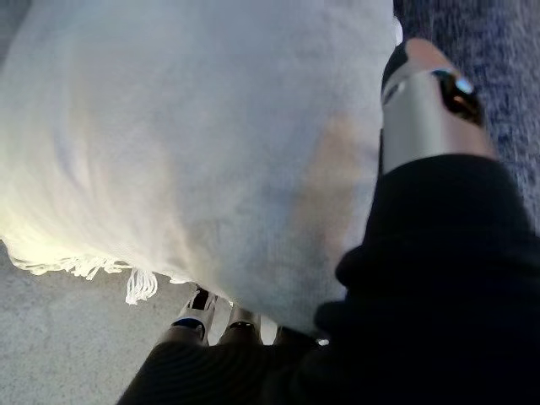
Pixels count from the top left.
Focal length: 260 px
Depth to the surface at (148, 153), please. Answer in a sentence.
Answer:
In camera coordinates, the surface at (148, 153) has a depth of 0.106 m.
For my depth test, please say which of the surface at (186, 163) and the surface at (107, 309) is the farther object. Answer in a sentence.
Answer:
Between the surface at (186, 163) and the surface at (107, 309), the object deeper in the scene is the surface at (107, 309).
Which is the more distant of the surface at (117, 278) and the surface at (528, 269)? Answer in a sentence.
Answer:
Seen from the camera, of the surface at (117, 278) and the surface at (528, 269) the further one is the surface at (117, 278).
